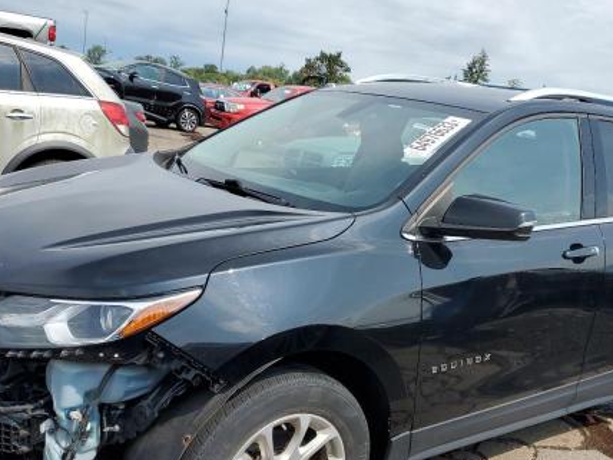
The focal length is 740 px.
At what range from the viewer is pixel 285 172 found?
129 inches

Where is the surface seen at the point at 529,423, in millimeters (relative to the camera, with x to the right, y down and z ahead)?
(1016, 882, 3305)

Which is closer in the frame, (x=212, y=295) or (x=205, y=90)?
(x=212, y=295)

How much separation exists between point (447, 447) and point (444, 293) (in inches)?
27.8

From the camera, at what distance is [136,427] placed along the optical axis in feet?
7.18

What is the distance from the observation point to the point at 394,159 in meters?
3.04

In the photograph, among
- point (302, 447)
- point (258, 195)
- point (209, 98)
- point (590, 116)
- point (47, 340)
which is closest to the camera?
point (47, 340)

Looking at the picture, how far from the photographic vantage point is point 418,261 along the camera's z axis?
2702 mm

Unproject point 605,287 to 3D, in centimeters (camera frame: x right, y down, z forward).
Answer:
(137, 26, 334)

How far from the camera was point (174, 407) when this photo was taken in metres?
2.23

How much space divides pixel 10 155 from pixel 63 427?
14.9ft

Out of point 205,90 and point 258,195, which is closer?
point 258,195

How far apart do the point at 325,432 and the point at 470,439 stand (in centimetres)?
83

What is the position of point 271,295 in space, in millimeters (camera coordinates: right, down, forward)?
(-110, 209, 2335)

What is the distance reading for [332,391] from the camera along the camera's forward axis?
249 cm

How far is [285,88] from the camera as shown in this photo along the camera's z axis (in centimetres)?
2089

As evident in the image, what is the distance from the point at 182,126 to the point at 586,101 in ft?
52.2

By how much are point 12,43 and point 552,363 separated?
17.1 ft

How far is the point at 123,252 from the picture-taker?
2305mm

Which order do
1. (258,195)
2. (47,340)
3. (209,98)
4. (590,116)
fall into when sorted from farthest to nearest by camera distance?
(209,98) → (590,116) → (258,195) → (47,340)

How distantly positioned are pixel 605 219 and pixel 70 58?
4976mm

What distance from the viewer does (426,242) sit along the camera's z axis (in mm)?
2740

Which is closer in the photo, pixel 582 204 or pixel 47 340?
pixel 47 340
